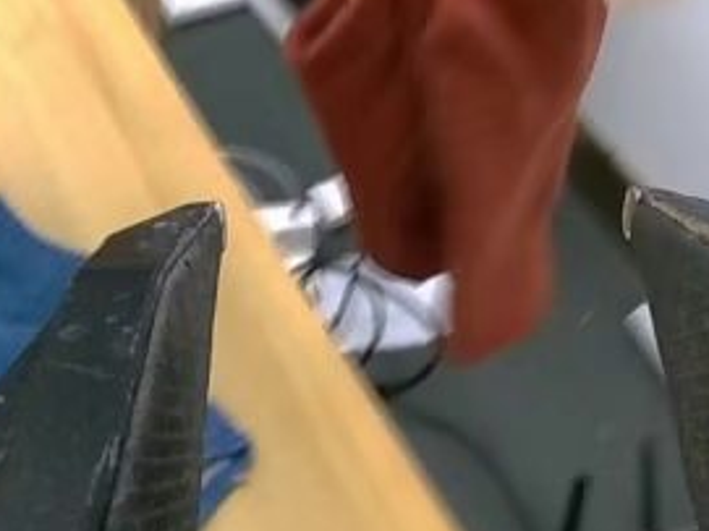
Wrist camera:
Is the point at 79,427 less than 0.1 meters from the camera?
yes
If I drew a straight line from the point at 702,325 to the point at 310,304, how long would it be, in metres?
0.309
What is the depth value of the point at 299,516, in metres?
0.336
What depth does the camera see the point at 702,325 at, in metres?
0.089
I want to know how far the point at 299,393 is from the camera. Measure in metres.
0.365
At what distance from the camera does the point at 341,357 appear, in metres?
0.379
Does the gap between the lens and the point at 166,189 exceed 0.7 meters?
no
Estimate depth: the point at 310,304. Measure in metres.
0.394
